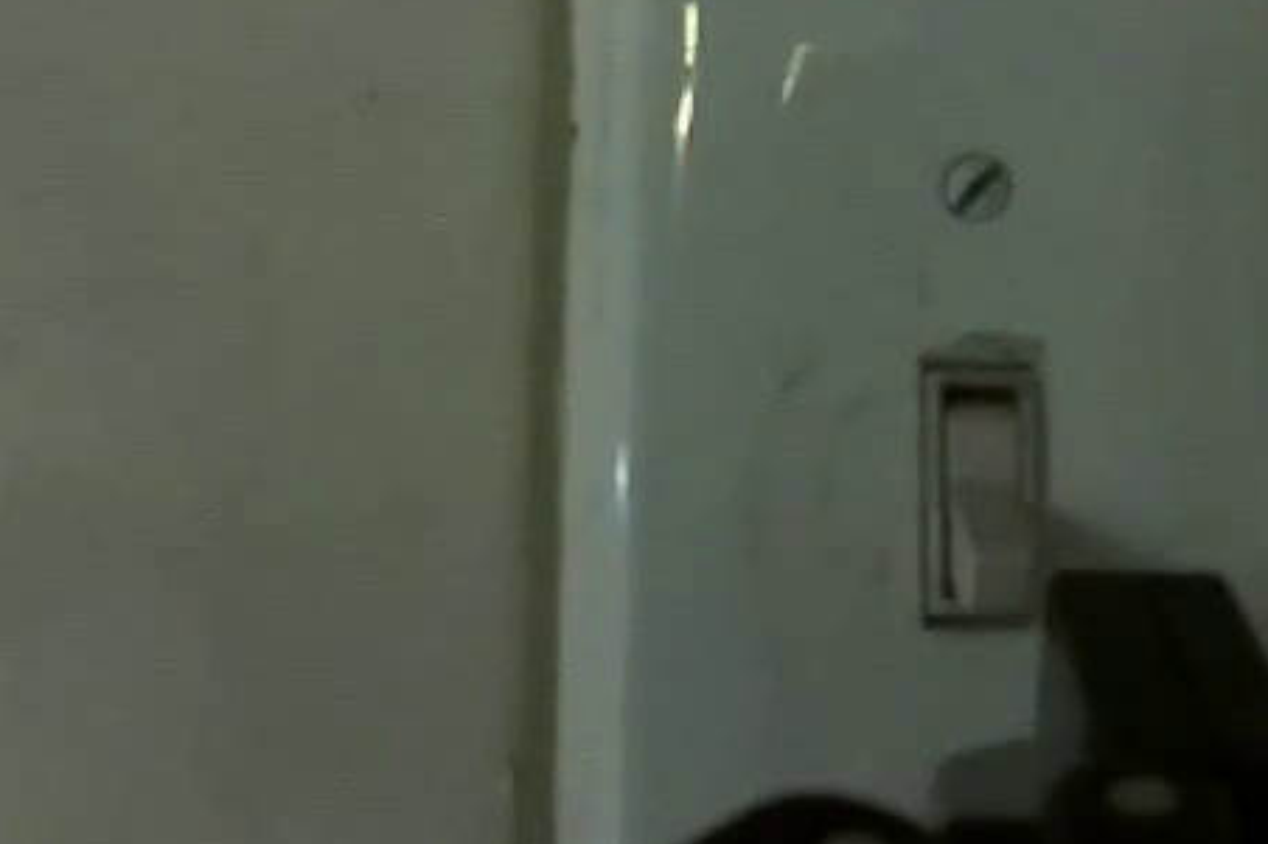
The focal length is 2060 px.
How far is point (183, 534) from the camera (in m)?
0.188
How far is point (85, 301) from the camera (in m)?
0.192
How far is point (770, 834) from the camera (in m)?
0.121
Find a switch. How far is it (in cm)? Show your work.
Location: (991, 520)
Opposite edges: (980, 337), (988, 629)
Size in pixels = √((988 − 980)² + (629 − 337)²) = 292 px
Actual size ≈ 2.7 cm
Distance from the camera = focal length × actual size / size in pixels = 2060 × 2.7 / 292 = 19.0 cm
